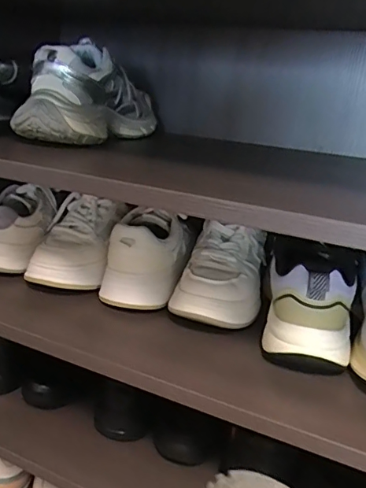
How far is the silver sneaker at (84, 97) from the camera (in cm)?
58.3
